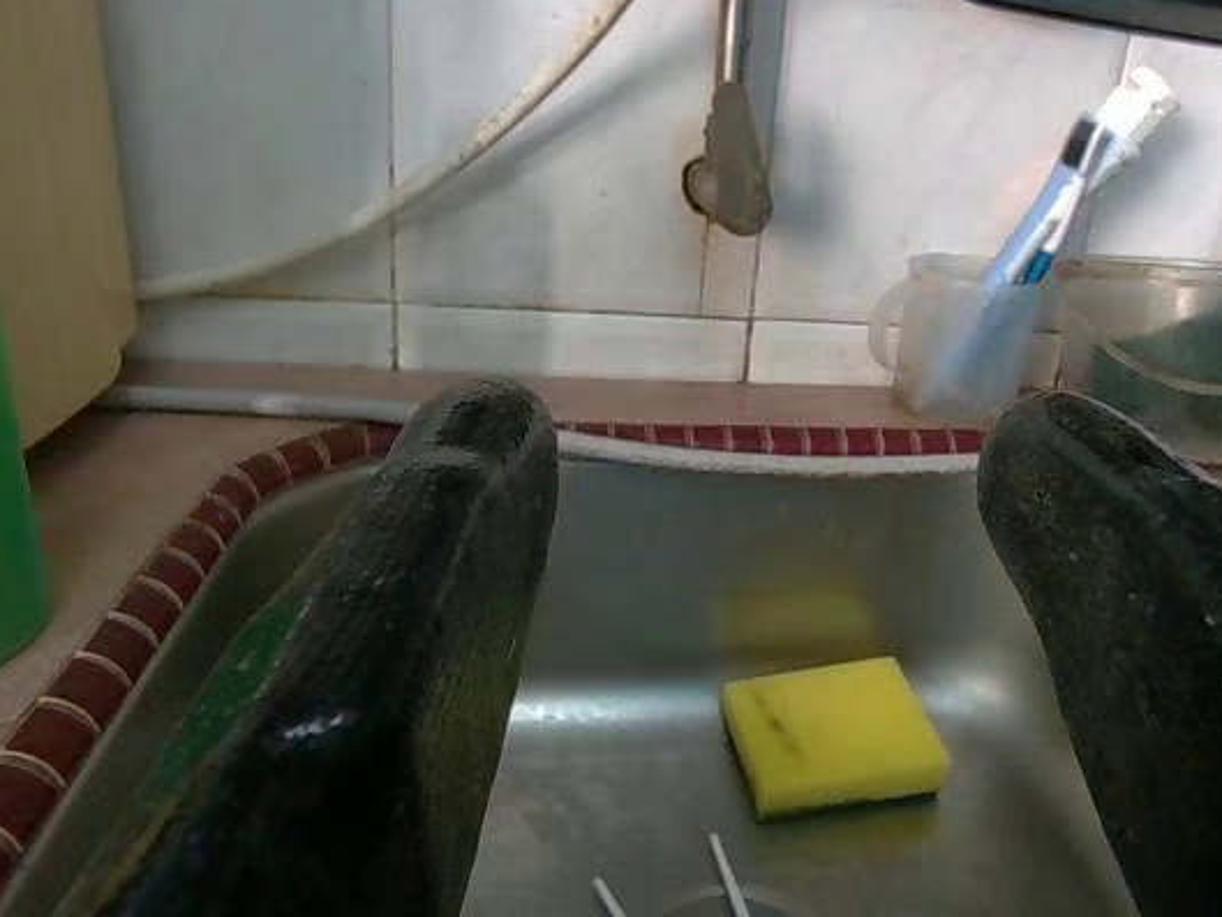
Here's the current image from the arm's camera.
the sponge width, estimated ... 2.8 in.
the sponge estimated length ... 4.0 in.
